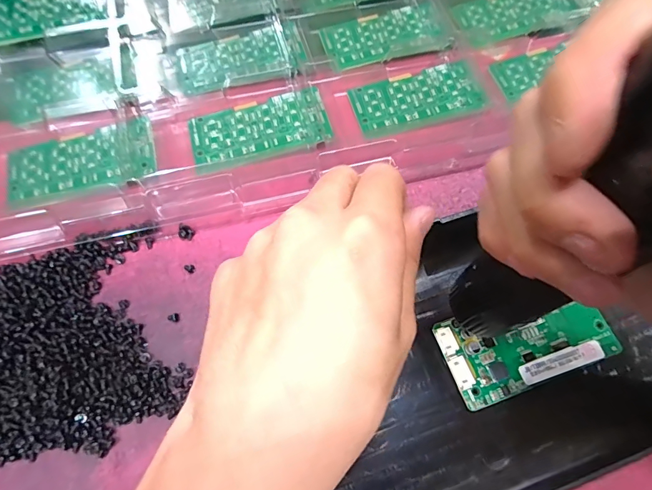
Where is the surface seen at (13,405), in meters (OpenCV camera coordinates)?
(-0.156, 0.080, 0.206)

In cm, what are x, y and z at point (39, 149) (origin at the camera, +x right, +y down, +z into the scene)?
(-18.9, -6.3, 27.2)

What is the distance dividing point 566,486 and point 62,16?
437 millimetres

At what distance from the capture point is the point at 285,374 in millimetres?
122

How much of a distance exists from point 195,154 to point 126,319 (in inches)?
4.52

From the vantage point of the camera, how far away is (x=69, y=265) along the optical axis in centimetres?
24.1

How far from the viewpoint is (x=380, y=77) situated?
0.308 m

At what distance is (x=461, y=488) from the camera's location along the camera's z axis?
206 mm

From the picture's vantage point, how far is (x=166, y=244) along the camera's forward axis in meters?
0.256

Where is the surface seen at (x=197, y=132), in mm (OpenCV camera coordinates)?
(-89, -78, 286)

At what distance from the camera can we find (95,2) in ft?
1.007

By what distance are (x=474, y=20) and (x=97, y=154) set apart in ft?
1.008

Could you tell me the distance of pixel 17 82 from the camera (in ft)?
0.972

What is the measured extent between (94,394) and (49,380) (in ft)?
0.075

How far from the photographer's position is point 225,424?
12.3cm

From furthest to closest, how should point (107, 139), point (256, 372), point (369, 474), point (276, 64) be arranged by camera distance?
1. point (276, 64)
2. point (107, 139)
3. point (369, 474)
4. point (256, 372)

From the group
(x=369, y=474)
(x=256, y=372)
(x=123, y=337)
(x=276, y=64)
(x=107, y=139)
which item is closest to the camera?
(x=256, y=372)

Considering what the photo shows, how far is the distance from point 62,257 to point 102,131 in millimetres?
90

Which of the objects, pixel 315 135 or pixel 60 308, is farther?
pixel 315 135

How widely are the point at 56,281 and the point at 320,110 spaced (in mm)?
196

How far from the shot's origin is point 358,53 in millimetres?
320

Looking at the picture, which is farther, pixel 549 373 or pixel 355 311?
pixel 549 373

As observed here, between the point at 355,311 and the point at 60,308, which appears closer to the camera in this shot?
the point at 355,311
